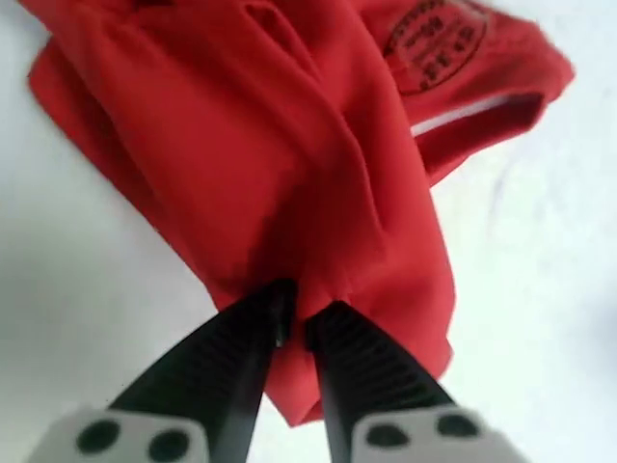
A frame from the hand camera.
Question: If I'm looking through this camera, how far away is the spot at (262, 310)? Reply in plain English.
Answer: The spot at (262, 310) lies at roughly 11.9 cm from the camera.

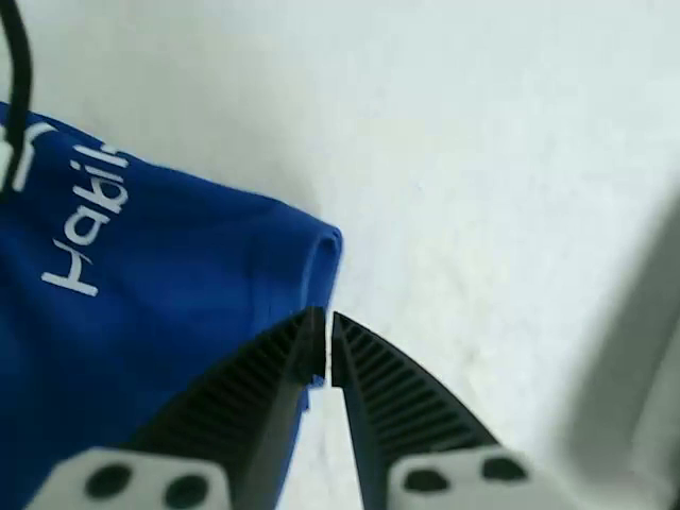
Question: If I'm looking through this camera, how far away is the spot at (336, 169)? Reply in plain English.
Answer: The spot at (336, 169) lies at roughly 17.7 cm from the camera.

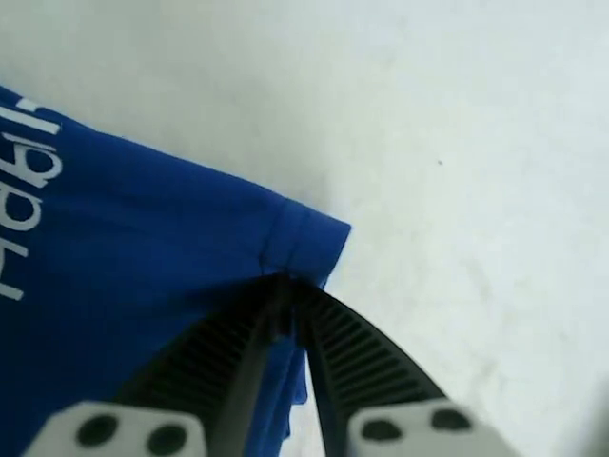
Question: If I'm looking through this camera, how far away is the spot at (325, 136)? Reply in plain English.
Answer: The spot at (325, 136) lies at roughly 11.9 cm from the camera.

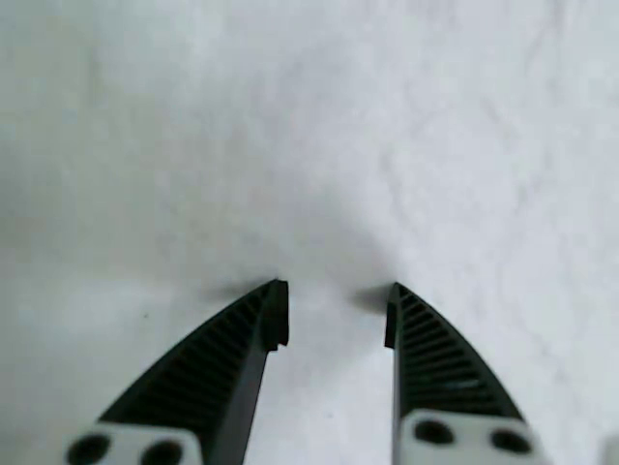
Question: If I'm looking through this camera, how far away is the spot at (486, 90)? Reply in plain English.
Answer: The spot at (486, 90) lies at roughly 10.9 cm from the camera.

